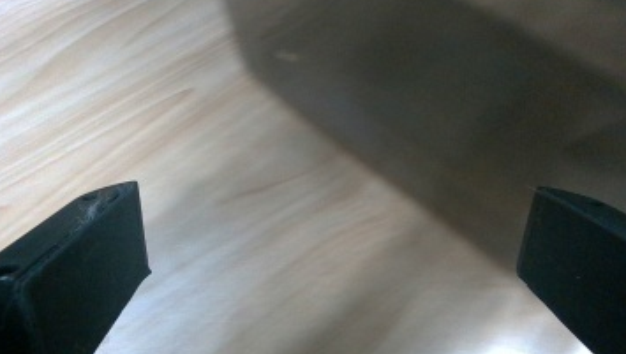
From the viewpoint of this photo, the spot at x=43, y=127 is 0.17 m away.
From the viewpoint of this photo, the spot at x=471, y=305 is 0.14 m away.
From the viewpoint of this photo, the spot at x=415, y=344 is 0.13 m away.
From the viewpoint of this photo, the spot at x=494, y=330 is 0.14 m away.
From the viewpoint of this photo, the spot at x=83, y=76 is 0.18 m away.
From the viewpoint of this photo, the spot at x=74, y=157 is 0.16 m away.
